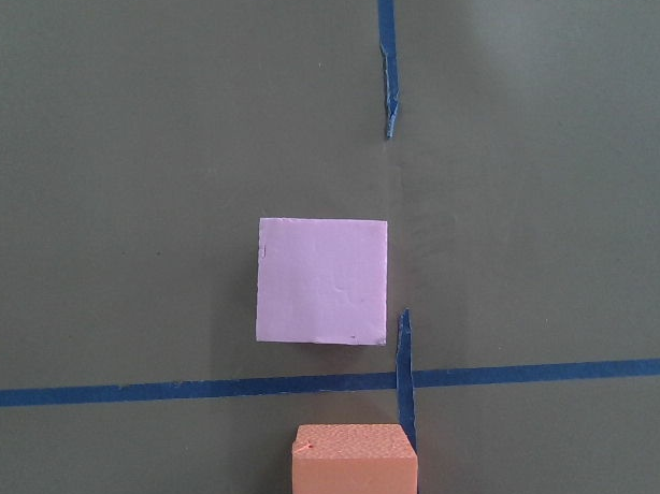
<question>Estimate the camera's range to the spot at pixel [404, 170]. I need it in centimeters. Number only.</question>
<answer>30.5</answer>
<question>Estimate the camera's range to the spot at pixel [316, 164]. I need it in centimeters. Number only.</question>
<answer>30.6</answer>
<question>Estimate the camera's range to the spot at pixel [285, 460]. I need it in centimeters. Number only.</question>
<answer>29.0</answer>
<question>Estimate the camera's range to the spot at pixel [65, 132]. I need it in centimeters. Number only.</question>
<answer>30.6</answer>
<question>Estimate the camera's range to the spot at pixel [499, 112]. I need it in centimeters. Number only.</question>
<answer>30.9</answer>
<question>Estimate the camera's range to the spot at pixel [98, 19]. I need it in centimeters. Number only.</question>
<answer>31.2</answer>
